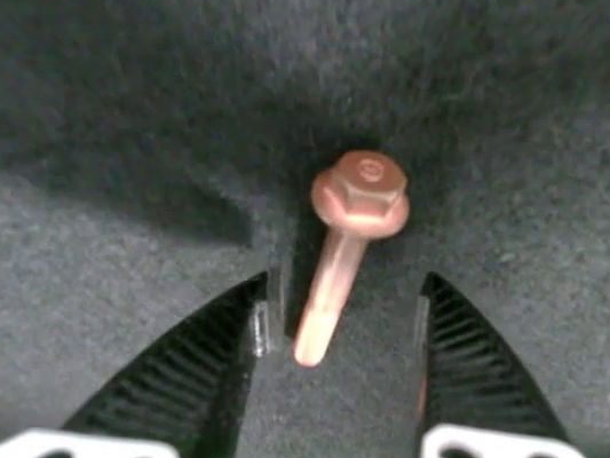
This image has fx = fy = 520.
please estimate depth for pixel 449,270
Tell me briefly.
Roughly 13.1cm from the viewpoint.
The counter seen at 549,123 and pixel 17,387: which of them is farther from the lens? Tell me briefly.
It would be pixel 17,387.
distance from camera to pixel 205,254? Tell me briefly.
I'd say 13.3cm.
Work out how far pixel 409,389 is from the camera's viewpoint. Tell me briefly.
I'd say 17.1cm.
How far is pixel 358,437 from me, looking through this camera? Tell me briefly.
19.7cm from the camera.
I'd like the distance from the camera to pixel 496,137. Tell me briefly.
Close to 10.4cm.
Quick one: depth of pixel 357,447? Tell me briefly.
The depth is 20.2cm.
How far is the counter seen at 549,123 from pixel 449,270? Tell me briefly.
The distance is about 4.5cm.
